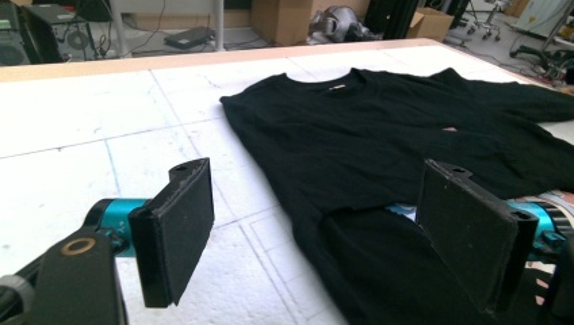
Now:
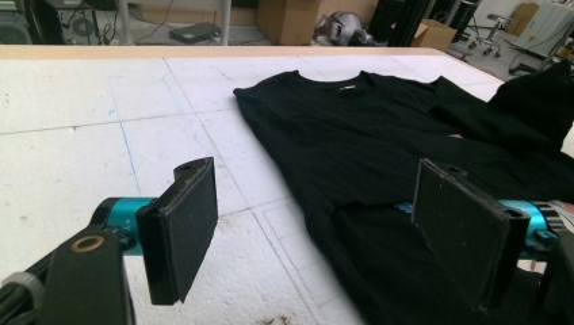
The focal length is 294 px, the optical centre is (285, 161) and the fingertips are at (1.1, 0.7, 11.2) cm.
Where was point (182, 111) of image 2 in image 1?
[168, 124]
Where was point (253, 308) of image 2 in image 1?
out of view
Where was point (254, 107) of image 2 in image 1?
[241, 114]
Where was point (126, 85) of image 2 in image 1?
[112, 101]
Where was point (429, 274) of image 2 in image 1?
[422, 279]
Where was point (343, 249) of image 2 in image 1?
[331, 258]
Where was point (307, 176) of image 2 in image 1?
[295, 183]
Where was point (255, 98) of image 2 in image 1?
[241, 105]
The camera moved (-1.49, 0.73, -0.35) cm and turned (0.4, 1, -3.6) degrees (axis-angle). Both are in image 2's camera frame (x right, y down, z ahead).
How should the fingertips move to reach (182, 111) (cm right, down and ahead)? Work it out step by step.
Match in image 1: (168, 124)
Lens distortion: small
Corrected for the turn = (168, 124) rotated by (-0.4, -1, 3.6) degrees = (165, 118)
Parallax in x = 165 - 182 = -17 px
Pixels from centre = 165 - 285 = -120 px
Depth = (focal length * move right - pixels from centre * move ahead) / parallax = (294 * (-1.49) - (-120) * (-0.35)) / (-17) = (-438.06 - 42) / (-17) = -480.06 / (-17) = 28.2 cm
Right of the camera = (x - centre x) * depth / focal length = (182 - 285) * 28.2 / 294 = -9.9 cm
Down from the camera = (y - centre y) * depth / focal length = (111 - 161) * 28.2 / 294 = -4.8 cm
Offset = (right, down, depth) - fingertips = (-9.9, -4.8, 28.2) - (1.1, 0.7, 11.2) = (-11.0, -5.5, 17.0) cm
If I closed now, would that point be between the fingertips? no
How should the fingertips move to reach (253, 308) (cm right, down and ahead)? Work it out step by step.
Match in image 1: out of view, so can't triangulate
Estimated depth ~ 15.3 cm
Right of the camera = (x - centre x) * depth / focal length = (253 - 285) * 15.3 / 294 = -1.7 cm
Down from the camera = (y - centre y) * depth / focal length = (308 - 161) * 15.3 / 294 = 7.6 cm
Offset = (right, down, depth) - fingertips = (-1.7, 7.6, 15.3) - (1.1, 0.7, 11.2) = (-2.8, 6.9, 4.1) cm
If I closed now, would that point be between the fingertips? no
